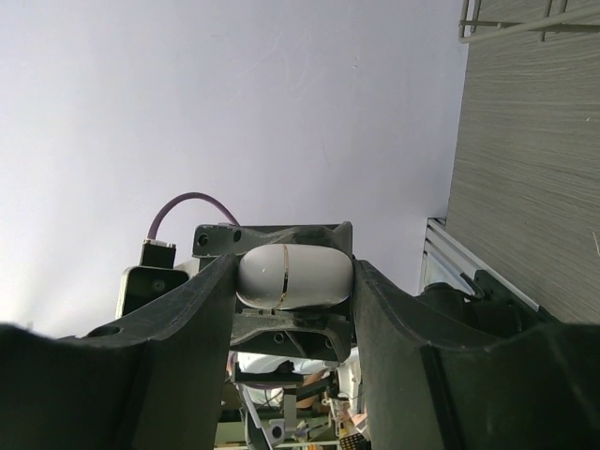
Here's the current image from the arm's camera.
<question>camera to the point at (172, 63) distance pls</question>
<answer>Maybe 24.5 inches.</answer>
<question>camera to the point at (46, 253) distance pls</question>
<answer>Maybe 28.1 inches.</answer>
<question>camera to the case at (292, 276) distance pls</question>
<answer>Maybe 5.1 inches.</answer>
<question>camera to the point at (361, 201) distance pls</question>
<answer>Maybe 29.0 inches.</answer>
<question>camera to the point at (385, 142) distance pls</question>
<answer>Maybe 27.5 inches.</answer>
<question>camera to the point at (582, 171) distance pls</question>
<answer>Maybe 14.6 inches.</answer>
